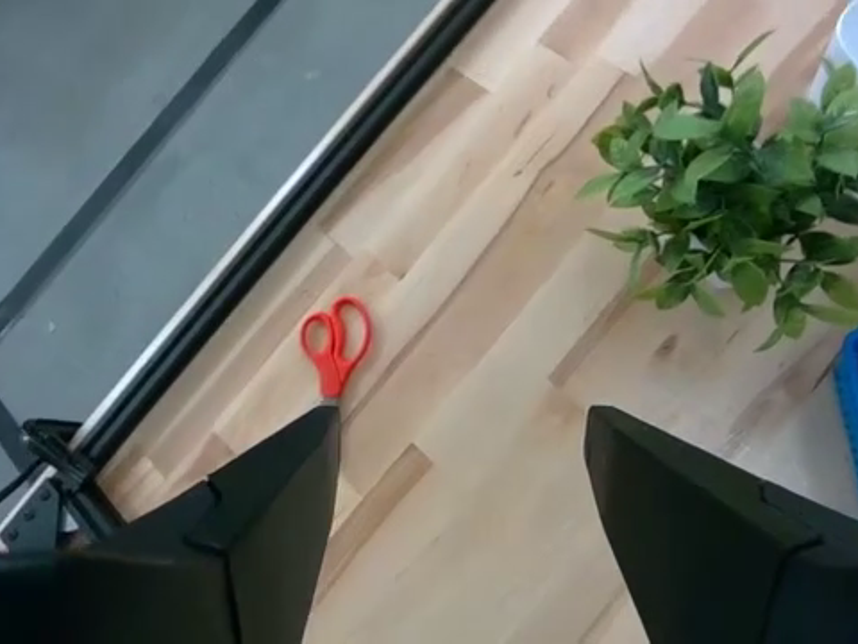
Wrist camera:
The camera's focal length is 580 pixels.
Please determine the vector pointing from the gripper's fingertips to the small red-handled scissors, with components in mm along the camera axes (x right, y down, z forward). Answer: (-70, 9, 329)
